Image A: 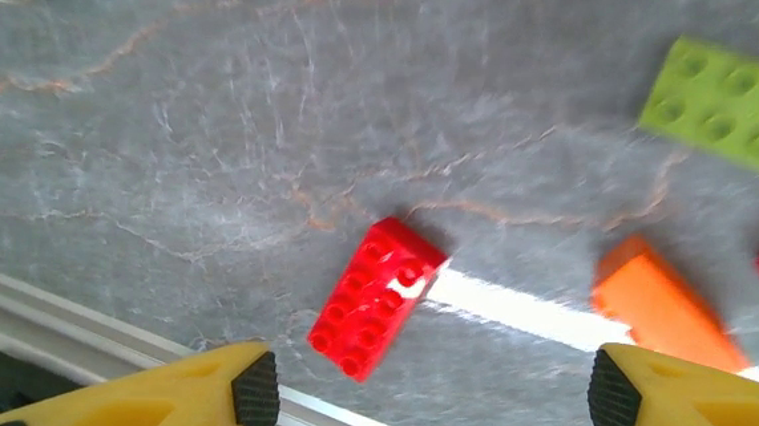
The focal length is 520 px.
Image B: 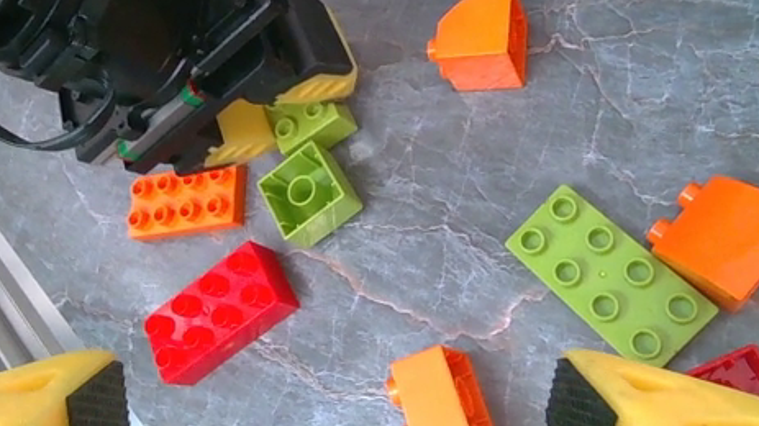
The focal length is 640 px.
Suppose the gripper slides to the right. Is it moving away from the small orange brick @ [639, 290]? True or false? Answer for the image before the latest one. false
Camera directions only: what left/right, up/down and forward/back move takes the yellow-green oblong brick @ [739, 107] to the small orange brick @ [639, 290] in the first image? 3.5 cm to the left, then 6.0 cm down, then 0.4 cm back
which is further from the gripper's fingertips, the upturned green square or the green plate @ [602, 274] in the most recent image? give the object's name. the upturned green square
